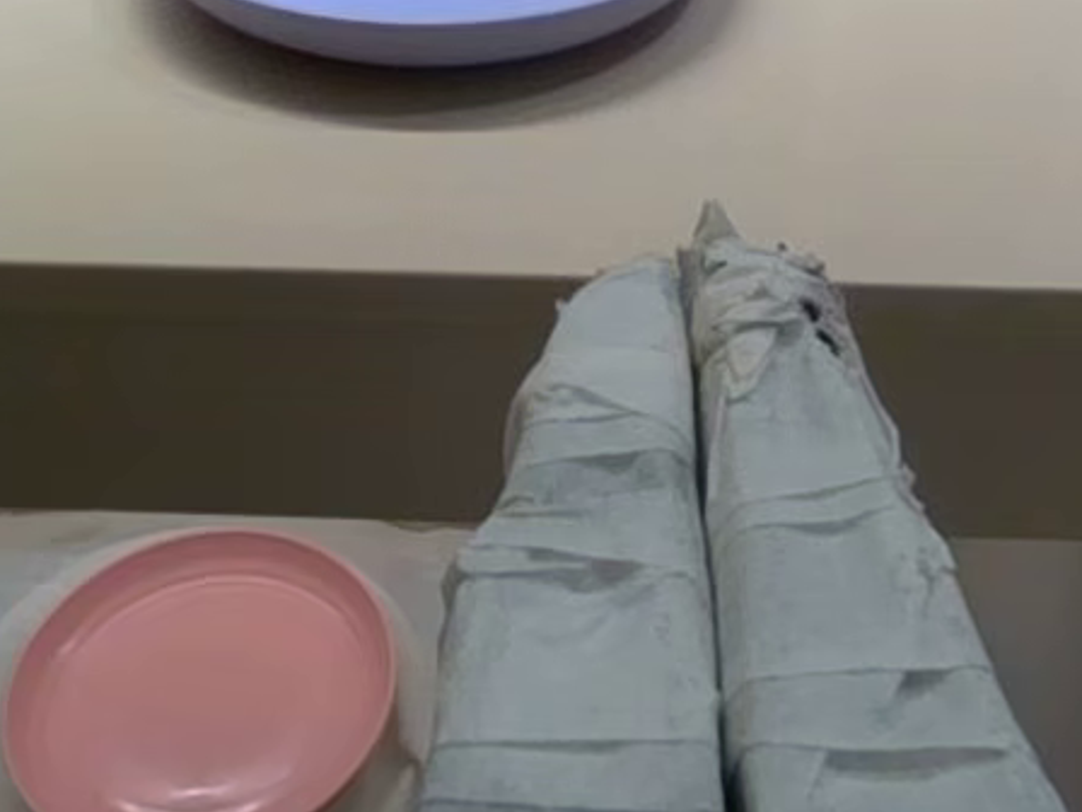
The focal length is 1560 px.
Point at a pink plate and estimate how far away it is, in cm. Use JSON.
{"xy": [204, 670], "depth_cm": 78.1}
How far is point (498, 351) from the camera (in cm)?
39.3
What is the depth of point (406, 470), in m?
0.423
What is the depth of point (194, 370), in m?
0.402
